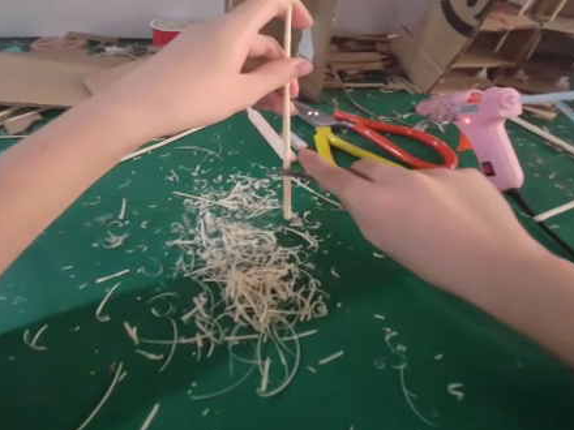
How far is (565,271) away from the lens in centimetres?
22.8

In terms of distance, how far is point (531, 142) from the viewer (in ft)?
1.33

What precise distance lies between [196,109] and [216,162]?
0.541ft

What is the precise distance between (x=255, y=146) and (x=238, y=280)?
0.548 ft

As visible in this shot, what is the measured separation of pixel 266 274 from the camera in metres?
0.28

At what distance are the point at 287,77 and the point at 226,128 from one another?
173mm

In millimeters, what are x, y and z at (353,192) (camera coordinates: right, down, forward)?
(37, -19, 246)

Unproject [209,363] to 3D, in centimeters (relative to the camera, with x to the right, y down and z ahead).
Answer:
(-4.3, 10.1, 24.4)

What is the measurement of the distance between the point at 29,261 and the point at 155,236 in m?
0.08

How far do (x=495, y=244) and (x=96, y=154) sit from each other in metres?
0.20

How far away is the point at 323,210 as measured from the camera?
0.33 meters

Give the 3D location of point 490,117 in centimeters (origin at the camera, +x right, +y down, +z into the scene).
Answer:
(15.4, -10.1, 31.4)

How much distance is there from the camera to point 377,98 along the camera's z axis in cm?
44.6

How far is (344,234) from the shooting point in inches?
12.31

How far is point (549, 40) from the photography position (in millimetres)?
440

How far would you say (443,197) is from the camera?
0.23 metres

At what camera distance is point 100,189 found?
323 mm
